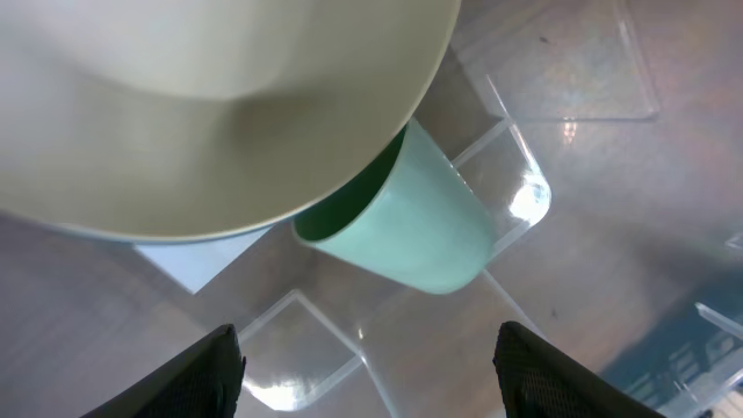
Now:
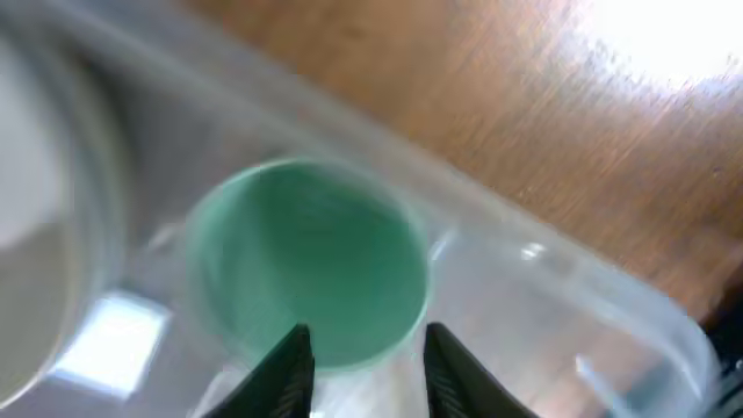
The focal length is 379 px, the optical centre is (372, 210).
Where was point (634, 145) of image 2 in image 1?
[654, 197]
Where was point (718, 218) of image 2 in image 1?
[674, 266]
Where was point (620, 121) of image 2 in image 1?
[654, 176]
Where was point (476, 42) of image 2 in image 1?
[606, 84]
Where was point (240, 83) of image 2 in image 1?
[454, 36]
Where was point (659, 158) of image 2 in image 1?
[663, 211]
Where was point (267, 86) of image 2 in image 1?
[471, 48]
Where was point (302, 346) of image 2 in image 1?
on the gripper
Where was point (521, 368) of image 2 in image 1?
hidden
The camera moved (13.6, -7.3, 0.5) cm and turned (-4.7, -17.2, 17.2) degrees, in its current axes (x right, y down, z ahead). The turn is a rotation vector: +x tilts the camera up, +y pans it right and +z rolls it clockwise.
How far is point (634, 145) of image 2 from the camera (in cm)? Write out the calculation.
In image 1: (654, 197)
Lens distortion: small
Without the rotation = (654, 197) rotated by (4.7, 17.2, -17.2) degrees = (866, 20)
Disparity in x = 866 - 634 = 232 px
Pixels from centre = 866 - 372 = 494 px
Depth = (focal length * move right - pixels from centre * move ahead) / disparity = (379 * 13.6 - 494 * 0.5) / 232 = (5154.4 - 247) / 232 = 4907.4 / 232 = 21.2 cm
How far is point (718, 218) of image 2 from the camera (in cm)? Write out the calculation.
In image 1: (674, 266)
Lens distortion: small
Without the rotation = (674, 266) rotated by (4.7, 17.2, -17.2) degrees = (928, 101)
Disparity in x = 928 - 718 = 210 px
Pixels from centre = 928 - 372 = 556 px
Depth = (focal length * move right - pixels from centre * move ahead) / disparity = (379 * 13.6 - 556 * 0.5) / 210 = (5154.4 - 278) / 210 = 4876.4 / 210 = 23.2 cm
